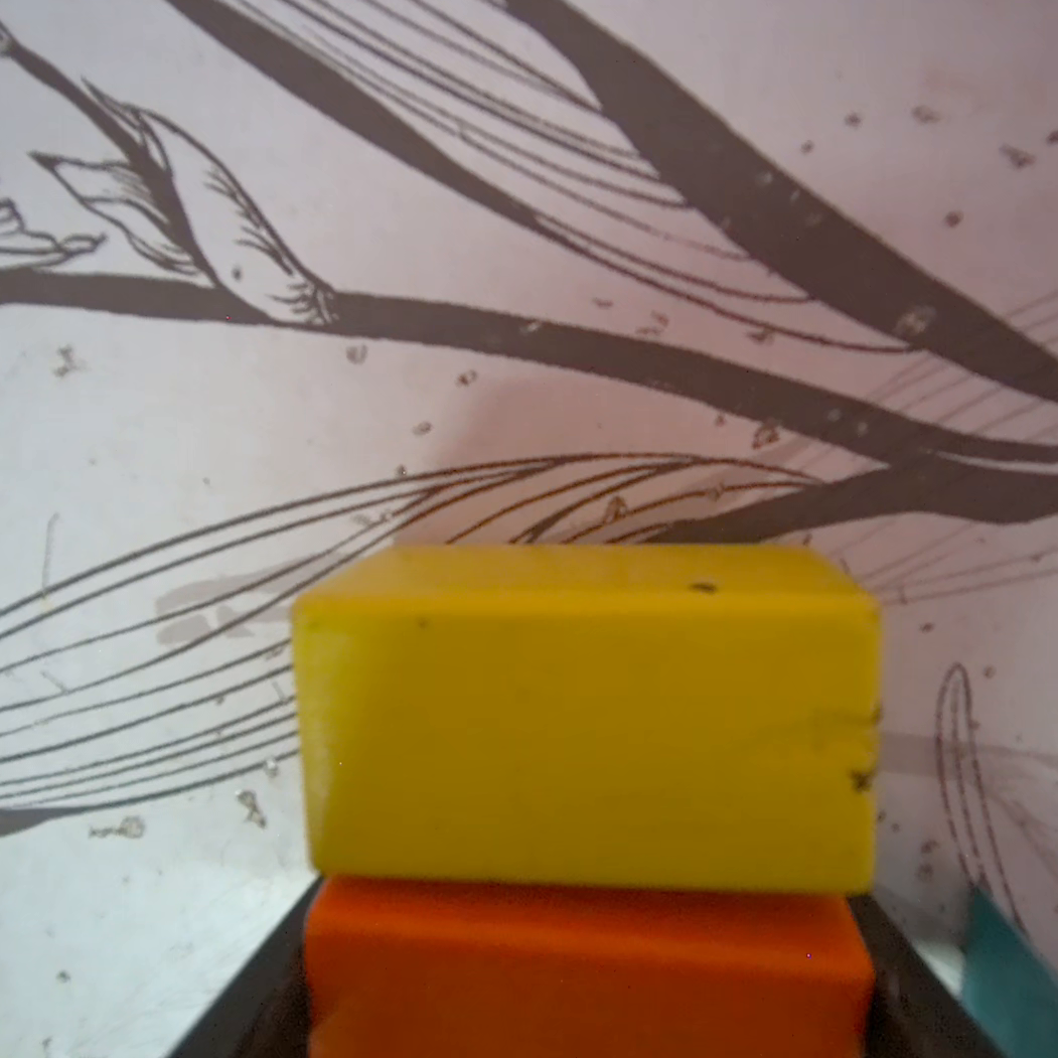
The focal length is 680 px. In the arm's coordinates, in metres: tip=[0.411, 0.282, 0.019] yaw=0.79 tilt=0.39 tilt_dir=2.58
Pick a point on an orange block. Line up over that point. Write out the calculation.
Orange block: pixel (587, 1001)
Spot straight below the gripper: (581, 902)
Gap right in the picture ~ 0.003 m
Gap up in the picture ~ 0.006 m, ignoring height (the point only appears below the landing spot because of the viewpoint)
Picture right, in the arm's axes = (cos(yaw), sin(yaw)) = (cos(0.79), sin(0.79)) = (0.704, 0.710)
Picture up, in the arm's axes = (-sin(yaw), cos(yaw)) = (-0.710, 0.704)
Move = gap right * picture right + gap up * picture up = 0.003 * (0.704, 0.710) + 0.006 * (-0.710, 0.704) = (-0.002, 0.006) m
Target = tip + move = (0.411, 0.282) + (-0.002, 0.006) = (0.409, 0.288) m
Length of the move = sqrt((-0.002)**2 + 0.006**2) = 0.006 m
Lined up already (within 0.02 m)? 0.006 < 0.02, so yes
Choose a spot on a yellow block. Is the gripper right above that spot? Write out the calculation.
Yellow block: pixel (587, 719)
Spot straight below the gripper: (581, 902)
Gap right in the picture ~ 0.002 m
Gap up in the picture ~ 0.033 m
Picture right, in the arm's axes = (cos(yaw), sin(yaw)) = (cos(0.79), sin(0.79)) = (0.704, 0.710)
Picture up, in the arm's axes = (-sin(yaw), cos(yaw)) = (-0.710, 0.704)
Move = gap right * picture right + gap up * picture up = 0.002 * (0.704, 0.710) + 0.033 * (-0.710, 0.704) = (-0.022, 0.025) m
Target = tip + move = (0.411, 0.282) + (-0.022, 0.025) = (0.389, 0.307) m
Length of the move = sqrt((-0.022)**2 + 0.025**2) = 0.033 m
Lined up (within 0.02 m)? 0.033 >= 0.02, so no
